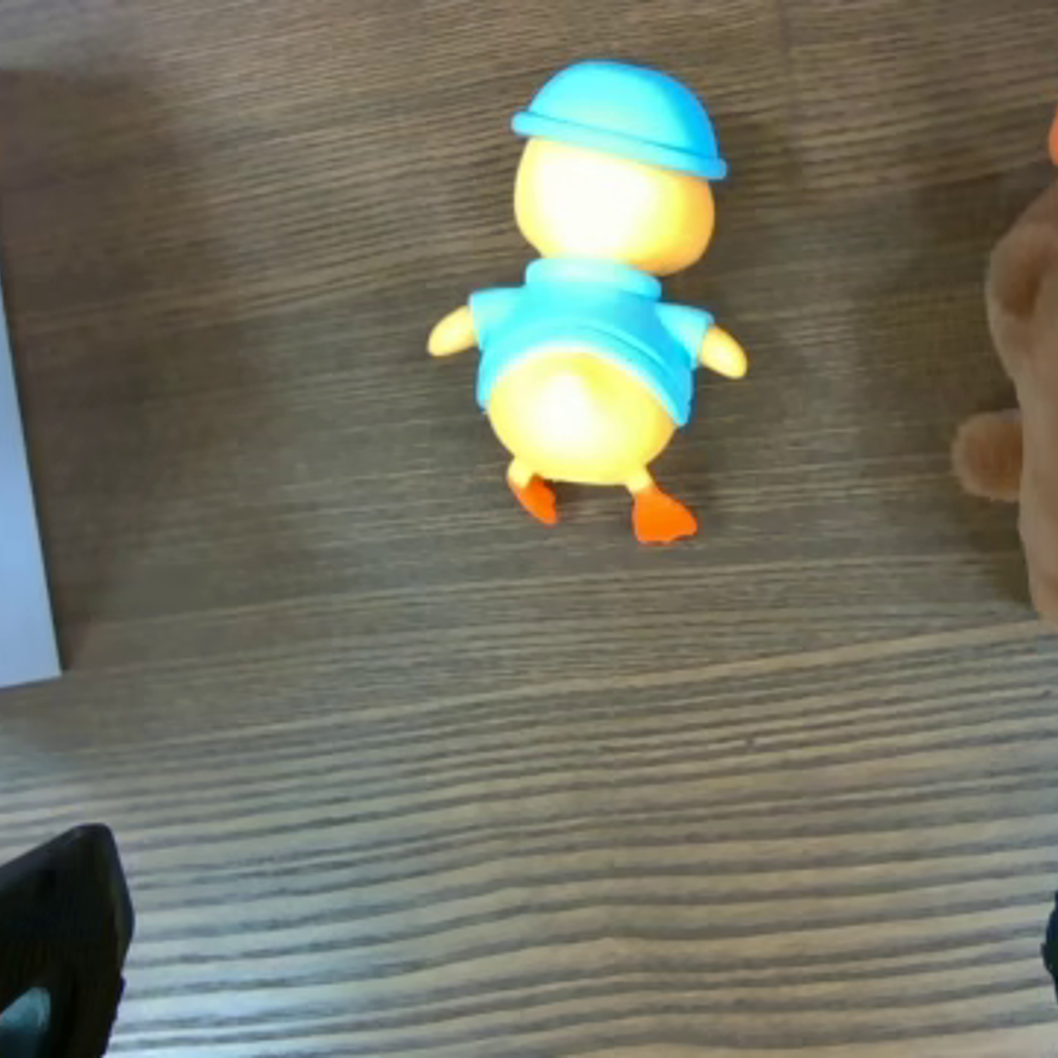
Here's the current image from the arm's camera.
The longest measurement of the blue hat at pixel [618, 107] is around 4.3 cm.
As far as I can tell, the blue hat at pixel [618, 107] is 22.3 cm from the camera.
The estimated depth of the duck at pixel [592, 348] from the camera is 21.8 cm.
